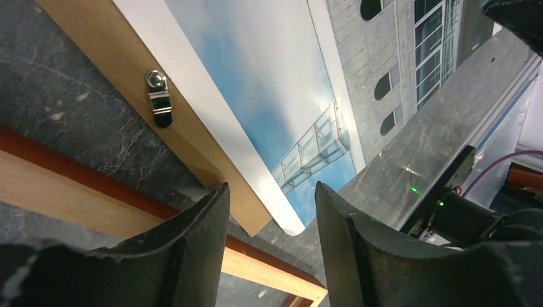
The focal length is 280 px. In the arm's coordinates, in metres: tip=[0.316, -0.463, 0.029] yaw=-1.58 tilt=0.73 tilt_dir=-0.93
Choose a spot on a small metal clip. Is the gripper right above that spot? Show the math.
Small metal clip: pixel (155, 78)
Spot straight below the gripper: (255, 175)
Error right in the picture: about -0.046 m
Error up in the picture: about 0.062 m
Picture right, in the arm's axes = (cos(yaw), sin(yaw)) = (cos(-1.58), sin(-1.58)) = (-0.009, -1.000)
Picture up, in the arm's axes = (-sin(yaw), cos(yaw)) = (1.000, -0.009)
Move = error right * picture right + error up * picture up = -0.046 * (-0.009, -1.000) + 0.062 * (1.000, -0.009) = (0.062, 0.045) m
Goal = tip + move = (0.316, -0.463) + (0.062, 0.045) = (0.378, -0.418) m
Distance to move = sqrt(0.062^2 + 0.045^2) = 0.077 m
Lined up (within 0.02 m)? 0.077 >= 0.02, so no
